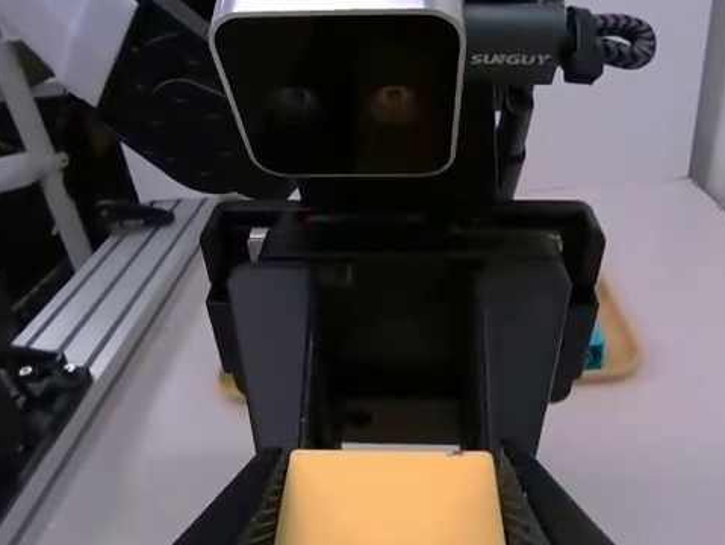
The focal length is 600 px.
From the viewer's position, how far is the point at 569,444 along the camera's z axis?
0.443 metres

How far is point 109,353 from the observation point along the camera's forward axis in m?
0.580

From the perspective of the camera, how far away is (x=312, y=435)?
4.63 inches

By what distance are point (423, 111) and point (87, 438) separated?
1.678 ft

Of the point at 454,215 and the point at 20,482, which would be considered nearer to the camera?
the point at 454,215

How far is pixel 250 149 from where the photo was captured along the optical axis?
0.126m

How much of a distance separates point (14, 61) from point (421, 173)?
1.246m

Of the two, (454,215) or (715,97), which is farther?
(715,97)

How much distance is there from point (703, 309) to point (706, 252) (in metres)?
0.115

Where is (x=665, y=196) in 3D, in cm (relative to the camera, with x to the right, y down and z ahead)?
(40.1, -10.1, 76.6)

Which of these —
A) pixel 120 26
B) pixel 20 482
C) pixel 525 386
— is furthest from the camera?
pixel 20 482

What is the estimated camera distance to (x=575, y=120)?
2.541 ft

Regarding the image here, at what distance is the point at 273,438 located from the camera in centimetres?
11.2

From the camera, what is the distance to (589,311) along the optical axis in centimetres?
15.3

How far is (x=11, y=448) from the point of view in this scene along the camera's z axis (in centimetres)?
43.7

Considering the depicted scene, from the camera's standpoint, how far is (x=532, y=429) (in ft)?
0.370

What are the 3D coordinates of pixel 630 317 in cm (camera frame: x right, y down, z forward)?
(25.8, 4.3, 56.2)

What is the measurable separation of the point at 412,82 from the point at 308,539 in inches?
2.99

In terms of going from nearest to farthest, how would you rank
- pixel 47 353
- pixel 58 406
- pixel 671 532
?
pixel 671 532
pixel 58 406
pixel 47 353

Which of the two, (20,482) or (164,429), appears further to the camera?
(164,429)

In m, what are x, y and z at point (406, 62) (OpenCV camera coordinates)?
(0.008, -0.036, 0.101)

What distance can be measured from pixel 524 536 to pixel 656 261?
0.643 meters

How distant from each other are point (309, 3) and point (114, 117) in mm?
149
